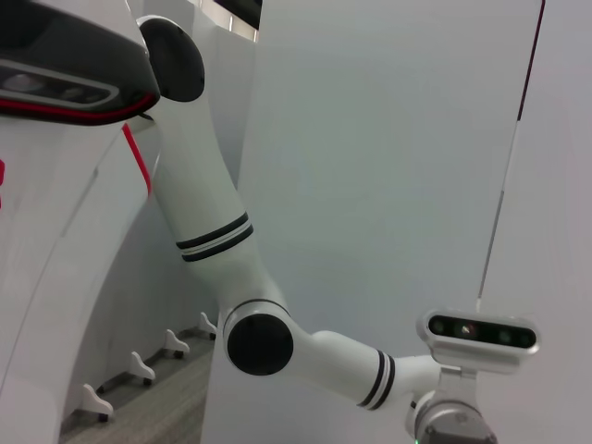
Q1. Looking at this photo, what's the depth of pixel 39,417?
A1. 0.354 meters.

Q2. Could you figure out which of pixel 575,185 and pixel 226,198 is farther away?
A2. Pixel 575,185.

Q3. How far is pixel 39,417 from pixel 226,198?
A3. 0.230 meters.

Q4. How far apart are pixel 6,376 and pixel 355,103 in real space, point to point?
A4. 0.610 meters.

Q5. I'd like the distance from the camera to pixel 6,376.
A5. 0.316 meters.

